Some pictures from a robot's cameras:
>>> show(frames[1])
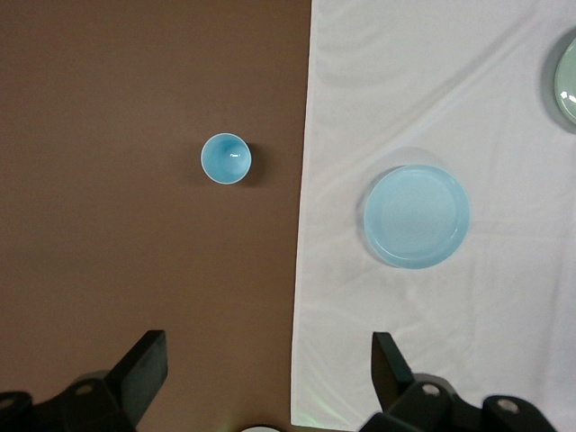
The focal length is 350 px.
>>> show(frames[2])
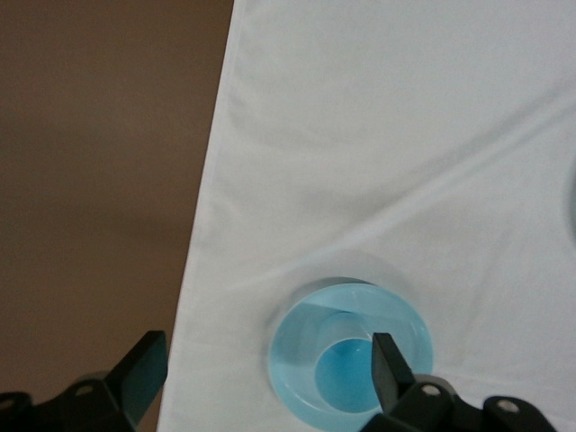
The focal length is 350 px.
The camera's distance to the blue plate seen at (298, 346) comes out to 39.9 cm.
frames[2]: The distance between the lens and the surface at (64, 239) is 38.6 cm.
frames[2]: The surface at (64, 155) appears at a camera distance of 37.1 cm.
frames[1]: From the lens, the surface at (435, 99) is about 58.9 cm away.
